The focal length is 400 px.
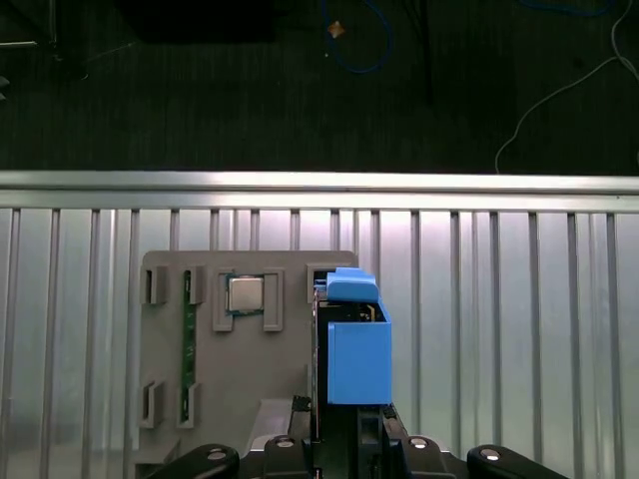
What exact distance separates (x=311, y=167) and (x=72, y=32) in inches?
33.62

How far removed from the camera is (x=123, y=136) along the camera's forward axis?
119.8cm

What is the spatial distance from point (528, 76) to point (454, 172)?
39.8cm

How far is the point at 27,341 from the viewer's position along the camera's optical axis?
378 millimetres

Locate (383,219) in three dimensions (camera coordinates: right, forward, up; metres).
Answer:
(0.064, 0.391, 0.025)

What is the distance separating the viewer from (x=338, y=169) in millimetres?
1202

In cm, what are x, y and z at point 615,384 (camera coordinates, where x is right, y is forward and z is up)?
(29.2, 38.5, -13.9)

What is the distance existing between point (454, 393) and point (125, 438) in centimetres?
32.0

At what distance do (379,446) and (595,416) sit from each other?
38.0 cm

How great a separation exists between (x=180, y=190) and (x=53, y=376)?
217 mm

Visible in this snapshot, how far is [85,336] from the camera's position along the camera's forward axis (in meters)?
0.379

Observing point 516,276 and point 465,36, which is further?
point 465,36

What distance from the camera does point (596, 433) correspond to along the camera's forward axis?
0.381 m

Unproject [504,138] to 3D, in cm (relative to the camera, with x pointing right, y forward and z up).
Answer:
(57.7, 122.3, 33.0)

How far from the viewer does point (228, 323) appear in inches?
14.46

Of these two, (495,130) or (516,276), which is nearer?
(516,276)

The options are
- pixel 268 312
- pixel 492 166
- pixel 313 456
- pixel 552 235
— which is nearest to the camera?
pixel 313 456

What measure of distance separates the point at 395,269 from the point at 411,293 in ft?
0.092

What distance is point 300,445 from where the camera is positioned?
0.354 ft

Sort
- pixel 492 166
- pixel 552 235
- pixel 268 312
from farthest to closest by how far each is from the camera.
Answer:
pixel 492 166, pixel 552 235, pixel 268 312

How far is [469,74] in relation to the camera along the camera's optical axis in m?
1.233

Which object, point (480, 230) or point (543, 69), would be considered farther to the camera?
point (543, 69)

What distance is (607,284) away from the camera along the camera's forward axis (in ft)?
1.284
